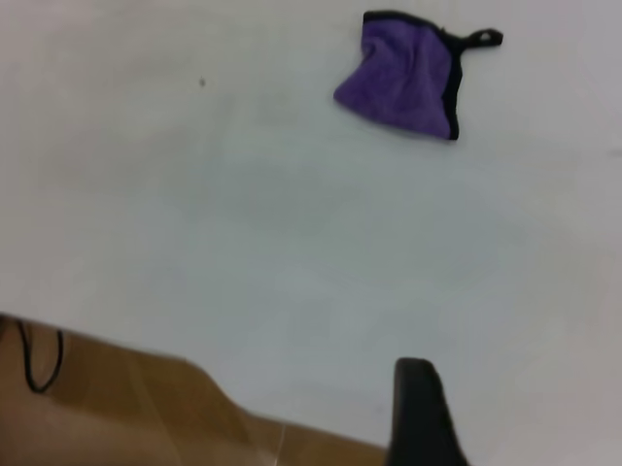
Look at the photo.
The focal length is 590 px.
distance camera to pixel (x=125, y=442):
989 mm.
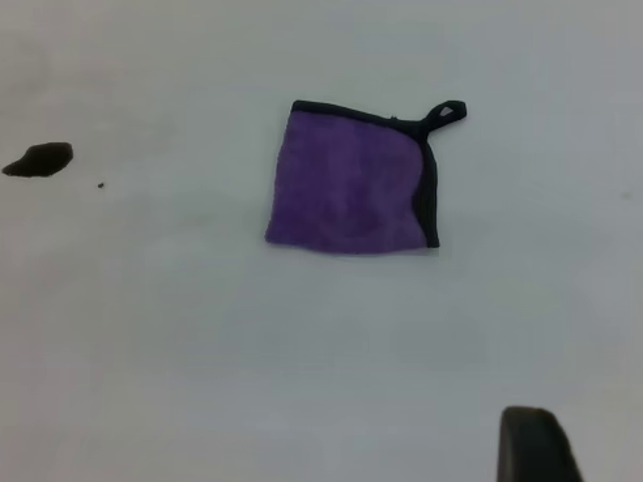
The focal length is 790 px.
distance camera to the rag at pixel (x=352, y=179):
566 mm.
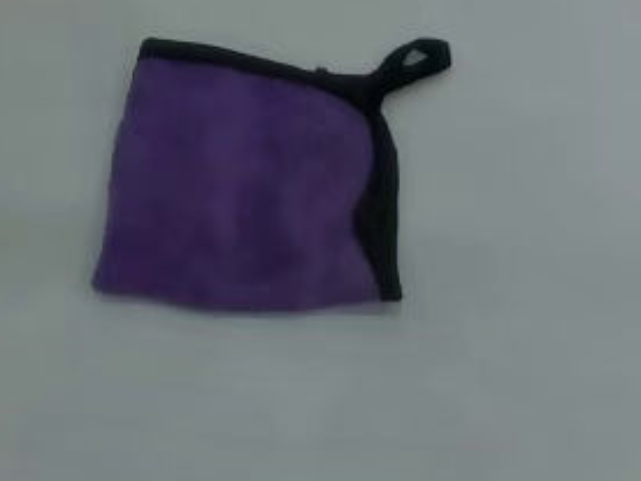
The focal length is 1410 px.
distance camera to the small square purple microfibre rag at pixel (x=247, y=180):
567 mm.
